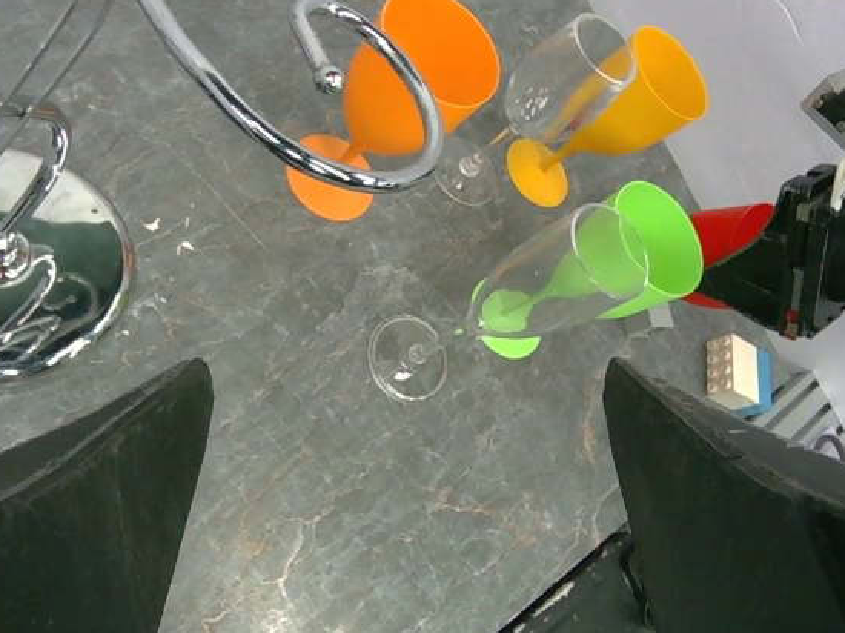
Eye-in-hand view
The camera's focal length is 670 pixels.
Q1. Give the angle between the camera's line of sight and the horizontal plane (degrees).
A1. 54°.

